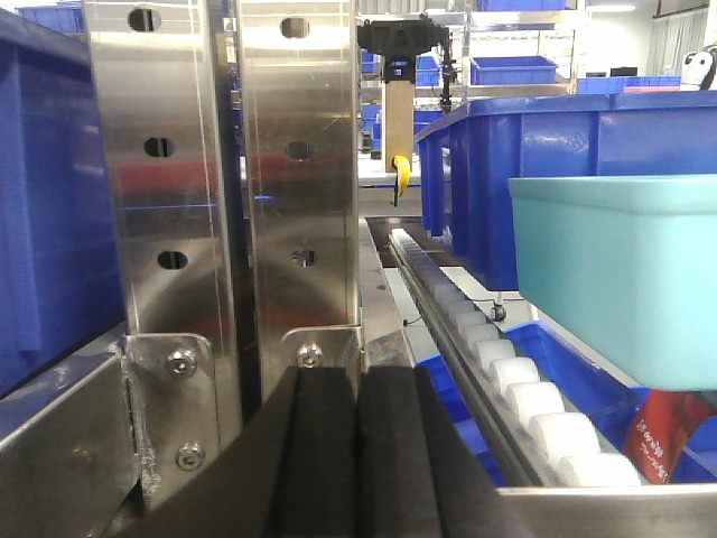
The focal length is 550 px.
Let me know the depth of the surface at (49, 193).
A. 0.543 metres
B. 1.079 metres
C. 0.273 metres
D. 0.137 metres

C.

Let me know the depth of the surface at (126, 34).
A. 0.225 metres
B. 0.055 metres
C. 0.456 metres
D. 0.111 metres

A.

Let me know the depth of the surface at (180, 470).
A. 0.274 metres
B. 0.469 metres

A.

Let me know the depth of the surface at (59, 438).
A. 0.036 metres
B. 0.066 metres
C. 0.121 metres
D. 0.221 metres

D.

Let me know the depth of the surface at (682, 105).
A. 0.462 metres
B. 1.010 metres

A.

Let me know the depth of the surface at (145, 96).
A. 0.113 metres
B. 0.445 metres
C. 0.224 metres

C.

